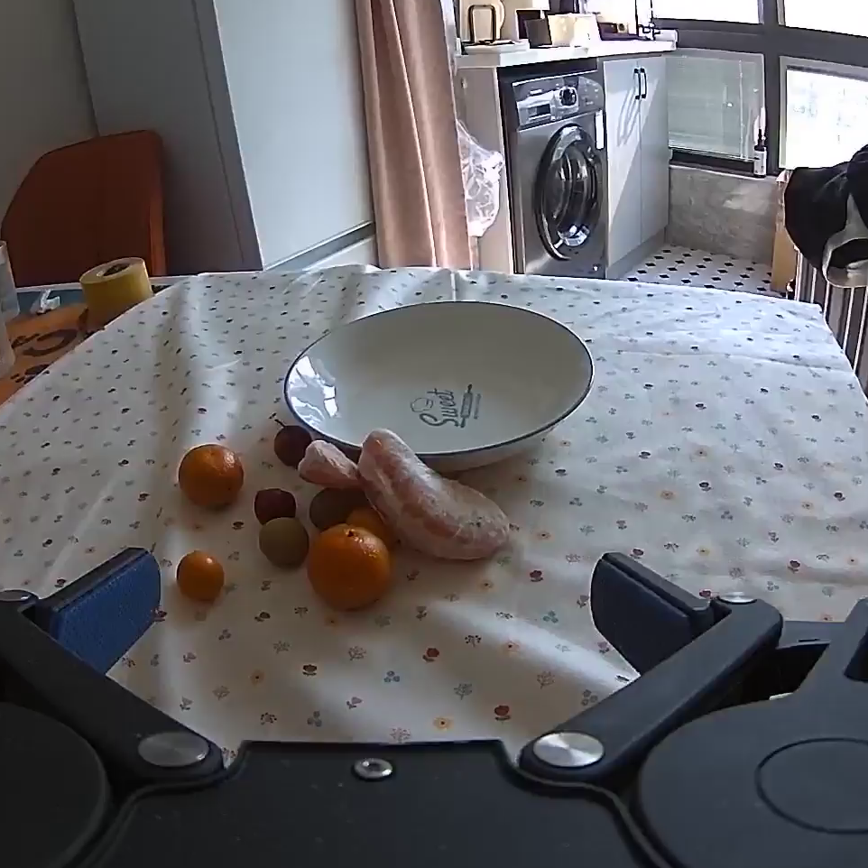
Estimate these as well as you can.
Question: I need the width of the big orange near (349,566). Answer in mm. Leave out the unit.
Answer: 43

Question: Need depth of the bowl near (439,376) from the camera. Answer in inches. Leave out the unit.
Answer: 19.9

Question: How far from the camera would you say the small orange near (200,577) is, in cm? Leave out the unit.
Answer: 33.7

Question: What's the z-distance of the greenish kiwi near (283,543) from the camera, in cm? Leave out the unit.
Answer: 35.3

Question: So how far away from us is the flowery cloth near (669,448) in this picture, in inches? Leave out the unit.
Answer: 15.7

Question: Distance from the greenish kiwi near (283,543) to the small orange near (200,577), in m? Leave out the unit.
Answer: 0.048

